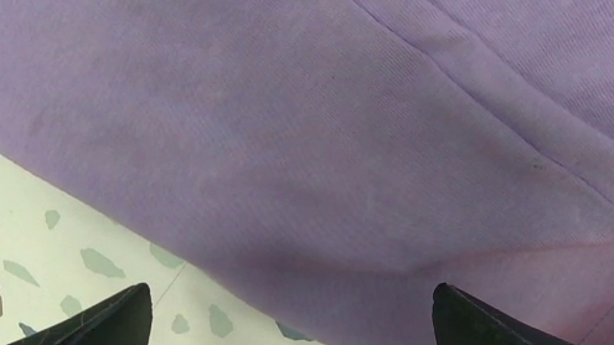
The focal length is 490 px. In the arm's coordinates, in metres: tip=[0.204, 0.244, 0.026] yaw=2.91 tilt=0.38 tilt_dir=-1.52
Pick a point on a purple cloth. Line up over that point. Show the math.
Purple cloth: pixel (352, 120)
Spot straight below the gripper: (297, 263)
Gap right in the picture: about 0.016 m
Gap up in the picture: about 0.050 m
Picture right, in the arm's axes = (cos(yaw), sin(yaw)) = (cos(2.91), sin(2.91)) = (-0.973, 0.230)
Picture up, in the arm's axes = (-sin(yaw), cos(yaw)) = (-0.230, -0.973)
Move = gap right * picture right + gap up * picture up = 0.016 * (-0.973, 0.230) + 0.050 * (-0.230, -0.973) = (-0.027, -0.045) m
Target = tip + move = (0.204, 0.244) + (-0.027, -0.045) = (0.177, 0.199) m
Length of the move = sqrt((-0.027)^2 + (-0.045)^2) = 0.052 m
Lined up before the move (within 0.02 m)? 0.052 >= 0.02, so no
